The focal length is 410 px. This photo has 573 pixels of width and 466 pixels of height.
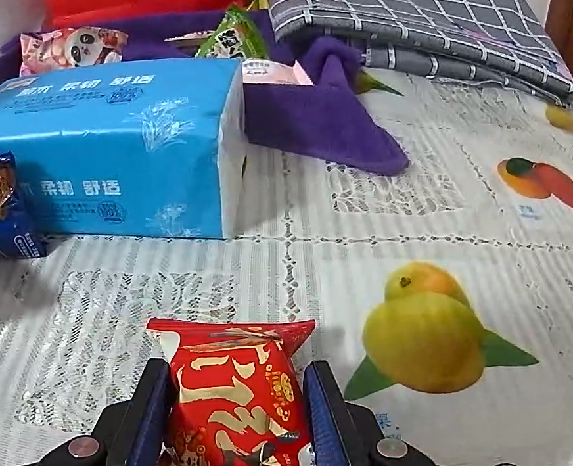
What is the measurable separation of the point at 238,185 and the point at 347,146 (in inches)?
2.79

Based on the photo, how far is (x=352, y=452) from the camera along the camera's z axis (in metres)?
0.07

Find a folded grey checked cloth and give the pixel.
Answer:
[414,11]

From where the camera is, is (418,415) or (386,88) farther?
(386,88)

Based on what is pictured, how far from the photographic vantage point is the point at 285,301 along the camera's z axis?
0.16 metres

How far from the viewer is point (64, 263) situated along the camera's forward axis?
167 millimetres

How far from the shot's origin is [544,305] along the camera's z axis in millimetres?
164

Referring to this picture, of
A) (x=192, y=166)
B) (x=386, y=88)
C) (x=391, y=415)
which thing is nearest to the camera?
(x=391, y=415)

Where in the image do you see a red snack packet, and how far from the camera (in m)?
(236, 411), 0.096 m

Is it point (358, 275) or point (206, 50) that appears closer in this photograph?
point (358, 275)

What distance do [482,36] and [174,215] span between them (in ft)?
1.24

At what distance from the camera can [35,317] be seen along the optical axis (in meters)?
0.14

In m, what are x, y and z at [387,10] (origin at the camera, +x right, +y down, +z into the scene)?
(0.102, -0.216, 0.342)

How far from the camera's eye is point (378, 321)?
15.5cm

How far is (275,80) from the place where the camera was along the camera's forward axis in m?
0.27

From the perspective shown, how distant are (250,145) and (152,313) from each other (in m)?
0.13

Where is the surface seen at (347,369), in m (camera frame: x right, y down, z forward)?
(0.023, 0.048, 0.138)

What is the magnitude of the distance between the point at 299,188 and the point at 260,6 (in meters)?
0.29

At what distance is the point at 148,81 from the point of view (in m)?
0.17
